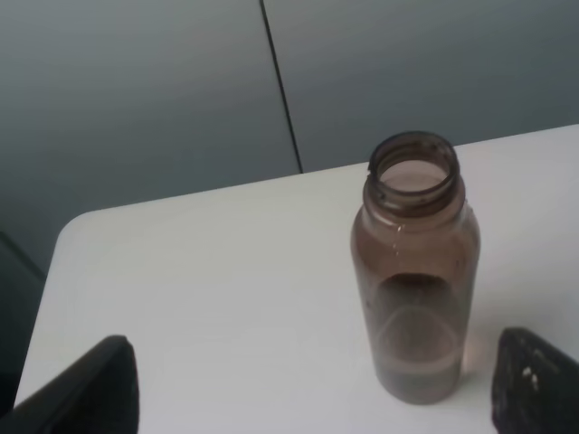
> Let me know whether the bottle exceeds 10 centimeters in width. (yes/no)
No.
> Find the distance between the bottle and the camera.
27.0 centimeters.
